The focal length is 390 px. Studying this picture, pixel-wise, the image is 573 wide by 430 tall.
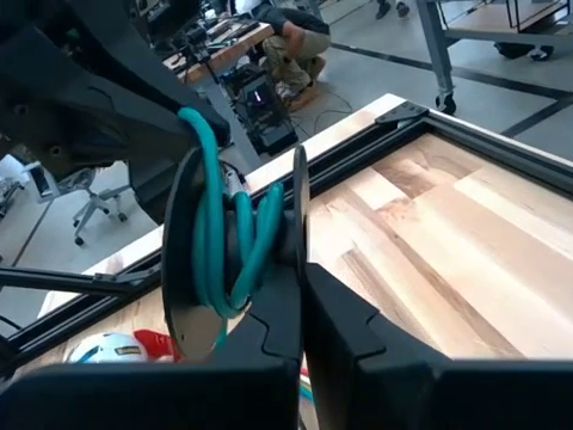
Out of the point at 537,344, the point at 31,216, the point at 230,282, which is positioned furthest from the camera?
the point at 31,216

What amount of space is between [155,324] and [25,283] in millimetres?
192

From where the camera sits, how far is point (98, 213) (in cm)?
316.6

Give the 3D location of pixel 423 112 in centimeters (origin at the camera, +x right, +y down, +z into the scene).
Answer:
(20.3, -15.3, 58.9)

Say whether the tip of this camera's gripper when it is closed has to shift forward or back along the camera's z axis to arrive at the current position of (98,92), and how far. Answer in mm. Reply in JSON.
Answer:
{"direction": "forward", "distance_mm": 30}

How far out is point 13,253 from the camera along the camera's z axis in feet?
10.89

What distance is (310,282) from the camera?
0.290ft

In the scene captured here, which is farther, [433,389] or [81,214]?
[81,214]

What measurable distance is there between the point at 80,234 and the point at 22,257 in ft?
2.33

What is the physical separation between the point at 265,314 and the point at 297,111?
3191 millimetres

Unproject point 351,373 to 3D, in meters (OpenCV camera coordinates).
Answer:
(0.010, 0.025, 0.062)

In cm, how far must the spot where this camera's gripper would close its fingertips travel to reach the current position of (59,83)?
11.3

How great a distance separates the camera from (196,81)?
6.347ft

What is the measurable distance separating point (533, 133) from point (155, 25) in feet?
6.25

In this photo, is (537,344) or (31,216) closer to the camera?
(537,344)

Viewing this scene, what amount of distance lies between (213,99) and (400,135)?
1.66 meters

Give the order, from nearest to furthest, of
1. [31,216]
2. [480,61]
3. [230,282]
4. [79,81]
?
1. [230,282]
2. [79,81]
3. [480,61]
4. [31,216]

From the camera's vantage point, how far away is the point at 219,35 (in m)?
2.10

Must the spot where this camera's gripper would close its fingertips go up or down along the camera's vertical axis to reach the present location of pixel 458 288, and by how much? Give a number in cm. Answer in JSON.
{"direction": "down", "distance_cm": 4.9}

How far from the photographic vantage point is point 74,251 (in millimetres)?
2794

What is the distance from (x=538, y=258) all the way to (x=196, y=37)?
1913mm

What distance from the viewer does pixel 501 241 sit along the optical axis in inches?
14.99

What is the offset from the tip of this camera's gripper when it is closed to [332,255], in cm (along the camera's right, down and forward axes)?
(5.0, 3.0, 35.9)

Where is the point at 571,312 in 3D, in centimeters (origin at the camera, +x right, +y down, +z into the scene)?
(21.6, 7.4, 30.6)

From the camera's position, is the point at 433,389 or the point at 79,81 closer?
the point at 433,389

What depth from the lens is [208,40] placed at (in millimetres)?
2096

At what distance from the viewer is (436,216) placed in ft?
1.46
